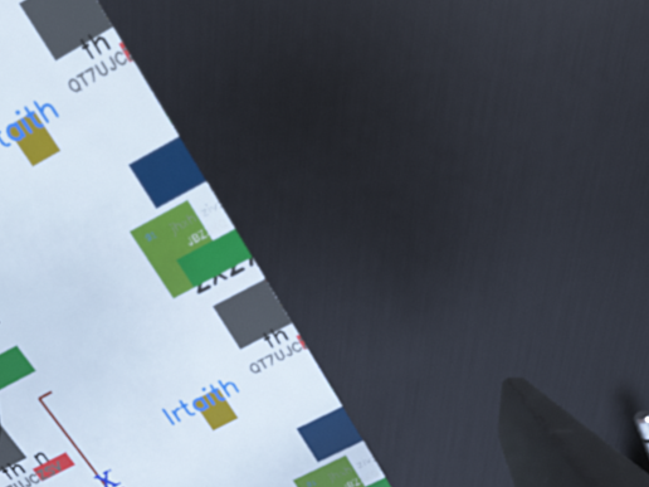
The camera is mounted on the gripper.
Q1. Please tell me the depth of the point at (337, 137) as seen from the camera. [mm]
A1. Roughly 121 mm.

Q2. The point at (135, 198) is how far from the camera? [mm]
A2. 123 mm or so.

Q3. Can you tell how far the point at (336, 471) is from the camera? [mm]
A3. Estimated at 141 mm.

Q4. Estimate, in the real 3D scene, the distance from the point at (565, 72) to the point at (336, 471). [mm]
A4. My estimate is 84 mm.

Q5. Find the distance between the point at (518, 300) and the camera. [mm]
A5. It's roughly 131 mm from the lens.

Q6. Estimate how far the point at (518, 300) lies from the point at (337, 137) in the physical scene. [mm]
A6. I get 44 mm.

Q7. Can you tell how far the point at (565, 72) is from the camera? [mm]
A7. Somewhere near 119 mm.

